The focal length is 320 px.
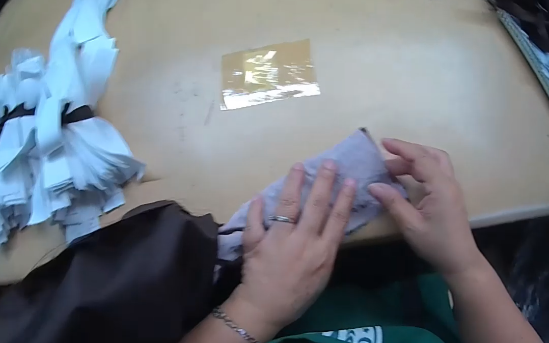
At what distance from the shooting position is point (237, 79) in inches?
13.34

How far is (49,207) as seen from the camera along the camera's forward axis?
0.283m

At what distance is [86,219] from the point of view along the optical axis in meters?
0.329

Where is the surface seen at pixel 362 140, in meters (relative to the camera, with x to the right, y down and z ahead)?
(0.081, -0.030, 0.282)

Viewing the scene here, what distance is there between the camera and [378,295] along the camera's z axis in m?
0.340

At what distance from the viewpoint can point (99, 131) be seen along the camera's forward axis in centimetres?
32.6

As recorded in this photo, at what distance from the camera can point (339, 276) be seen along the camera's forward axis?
14.09 inches

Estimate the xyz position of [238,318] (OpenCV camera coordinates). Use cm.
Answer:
(-3.0, 11.8, 23.3)

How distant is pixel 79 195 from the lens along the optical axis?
0.327m

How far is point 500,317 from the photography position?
0.197 m

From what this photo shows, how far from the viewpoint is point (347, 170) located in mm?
283
